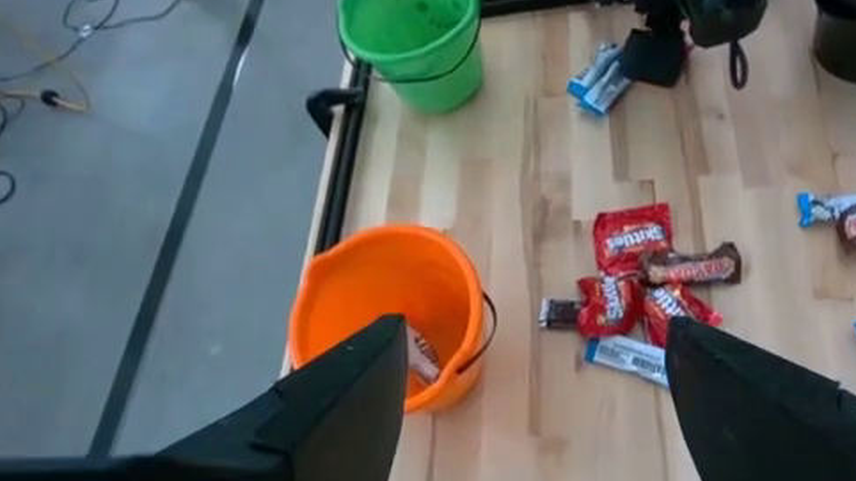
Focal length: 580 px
the orange bucket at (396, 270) sideways correction (meters; use signs: + is right):
-0.096
the orange bucket along-axis offset from the jaw tips (meters):
0.407
